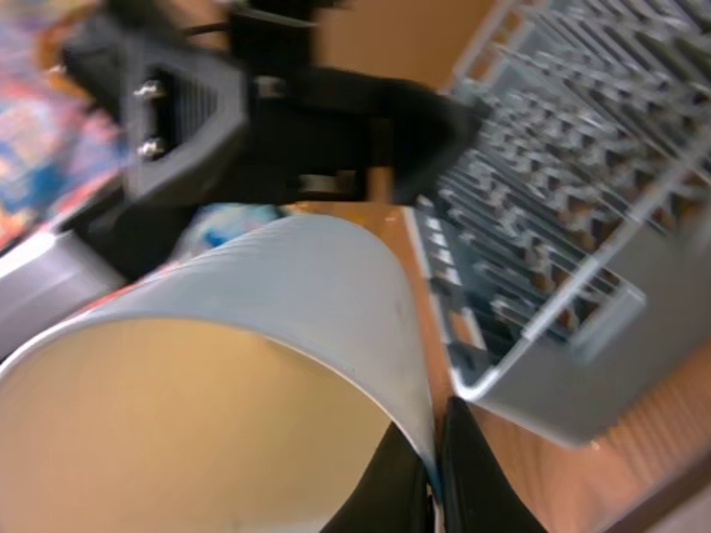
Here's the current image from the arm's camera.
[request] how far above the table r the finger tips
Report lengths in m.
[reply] I'd estimate 0.229 m.
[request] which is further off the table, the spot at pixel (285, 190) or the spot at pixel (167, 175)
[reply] It's the spot at pixel (167, 175).
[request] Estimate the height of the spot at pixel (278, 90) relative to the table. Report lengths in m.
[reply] It's 0.290 m up.
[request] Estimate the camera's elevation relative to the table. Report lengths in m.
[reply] It's 0.279 m up.
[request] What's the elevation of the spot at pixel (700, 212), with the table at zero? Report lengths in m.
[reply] Its height is 0.069 m.
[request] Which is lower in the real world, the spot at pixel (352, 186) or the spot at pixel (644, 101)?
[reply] It's the spot at pixel (644, 101).
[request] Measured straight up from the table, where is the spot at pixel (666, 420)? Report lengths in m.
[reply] It's 0.000 m up.
